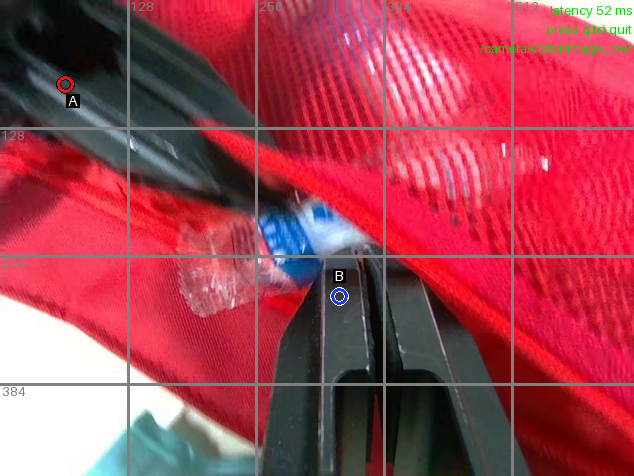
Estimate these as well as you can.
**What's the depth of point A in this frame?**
8.6cm

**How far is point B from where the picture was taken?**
6.9cm

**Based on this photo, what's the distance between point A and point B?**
7.7cm

